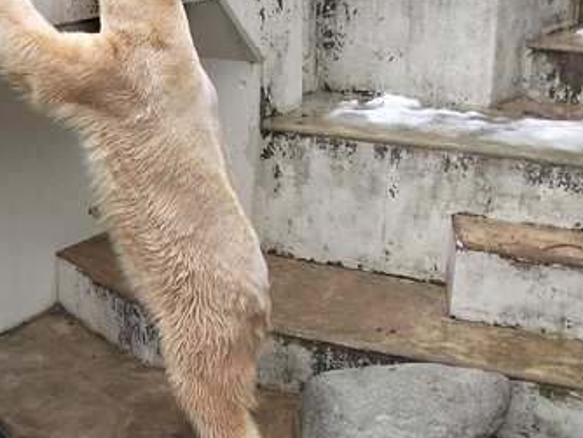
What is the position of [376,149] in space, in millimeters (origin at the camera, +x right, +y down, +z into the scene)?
(368, -307, 5178)

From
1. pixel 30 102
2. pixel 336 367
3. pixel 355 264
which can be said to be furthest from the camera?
pixel 355 264

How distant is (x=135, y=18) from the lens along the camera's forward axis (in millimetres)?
3807

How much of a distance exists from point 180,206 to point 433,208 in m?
1.62

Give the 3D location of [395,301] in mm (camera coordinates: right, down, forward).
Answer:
(442, 355, 5015)

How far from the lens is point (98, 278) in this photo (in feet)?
16.5

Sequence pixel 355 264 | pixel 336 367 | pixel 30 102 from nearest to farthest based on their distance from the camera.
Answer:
pixel 30 102, pixel 336 367, pixel 355 264

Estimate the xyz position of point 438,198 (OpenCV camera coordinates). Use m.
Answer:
(0.64, -0.09, 5.13)

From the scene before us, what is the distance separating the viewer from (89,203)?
18.2 ft

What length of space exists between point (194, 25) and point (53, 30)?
1.56m

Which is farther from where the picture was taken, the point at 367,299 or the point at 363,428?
the point at 367,299

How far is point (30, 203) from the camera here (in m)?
5.21

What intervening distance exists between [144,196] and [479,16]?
2.43 meters

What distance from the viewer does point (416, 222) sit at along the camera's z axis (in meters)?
5.18

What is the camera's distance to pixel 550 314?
471cm

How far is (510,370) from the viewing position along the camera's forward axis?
441 centimetres

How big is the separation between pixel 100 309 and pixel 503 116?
2.12 meters

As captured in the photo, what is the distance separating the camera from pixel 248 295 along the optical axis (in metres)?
3.95

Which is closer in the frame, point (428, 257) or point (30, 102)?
point (30, 102)

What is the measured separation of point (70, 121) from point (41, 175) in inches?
56.1

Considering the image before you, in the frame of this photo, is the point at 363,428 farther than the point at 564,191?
No

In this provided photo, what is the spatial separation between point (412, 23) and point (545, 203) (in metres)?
1.29

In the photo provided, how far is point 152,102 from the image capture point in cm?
381
